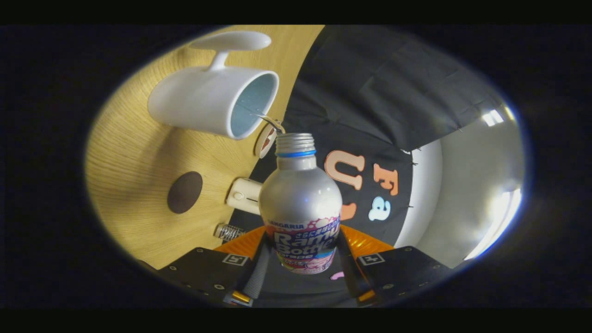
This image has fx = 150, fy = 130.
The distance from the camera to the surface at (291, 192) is 0.094 m.
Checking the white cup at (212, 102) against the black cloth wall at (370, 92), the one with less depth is the white cup.
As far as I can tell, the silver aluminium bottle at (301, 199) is 0.092 m from the camera.
